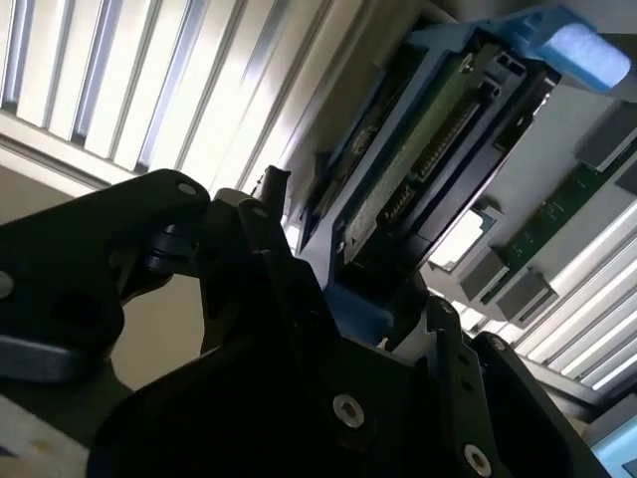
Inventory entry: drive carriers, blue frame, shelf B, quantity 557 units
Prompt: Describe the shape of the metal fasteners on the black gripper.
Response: The metal fasteners on the gripper are round.

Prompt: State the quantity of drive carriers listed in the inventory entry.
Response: 557 units

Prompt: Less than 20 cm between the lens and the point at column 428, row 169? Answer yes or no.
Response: Yes

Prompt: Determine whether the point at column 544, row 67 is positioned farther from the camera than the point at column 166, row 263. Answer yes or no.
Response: No

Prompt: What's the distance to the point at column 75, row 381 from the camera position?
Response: Depth: 5.9 cm.

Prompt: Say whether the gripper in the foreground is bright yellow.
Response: No, the gripper in the foreground is black.

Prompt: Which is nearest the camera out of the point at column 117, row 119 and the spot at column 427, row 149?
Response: Pretty sure it's the spot at column 427, row 149.

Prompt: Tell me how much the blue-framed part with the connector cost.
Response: The photo doesn't show what the blue-framed part cost, so I can't tell.

